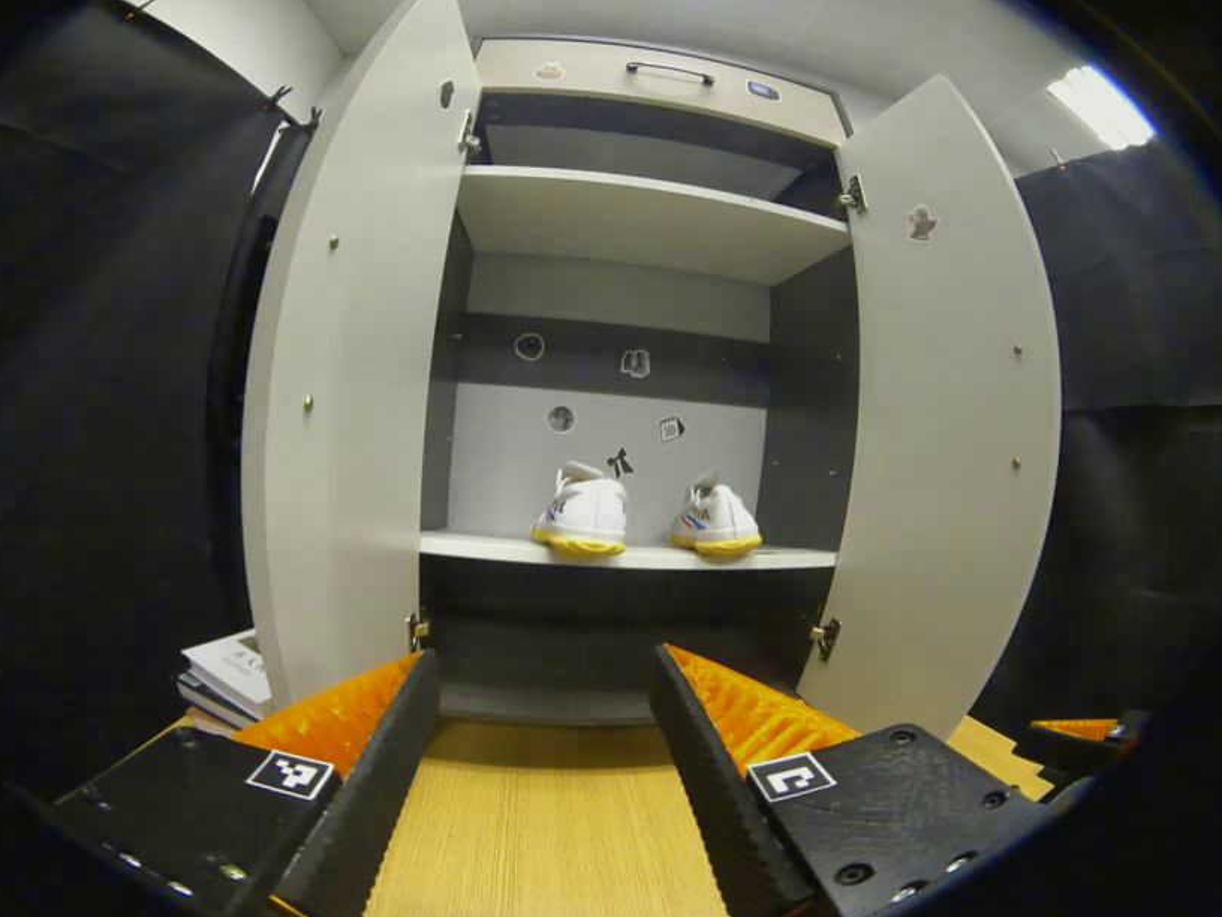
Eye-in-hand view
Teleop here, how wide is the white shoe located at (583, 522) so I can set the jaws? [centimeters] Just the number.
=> 6.4
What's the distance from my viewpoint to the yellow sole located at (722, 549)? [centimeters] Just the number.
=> 39.9
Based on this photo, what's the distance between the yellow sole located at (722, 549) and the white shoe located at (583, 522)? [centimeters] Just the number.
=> 13.5
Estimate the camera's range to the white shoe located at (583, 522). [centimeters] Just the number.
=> 36.5
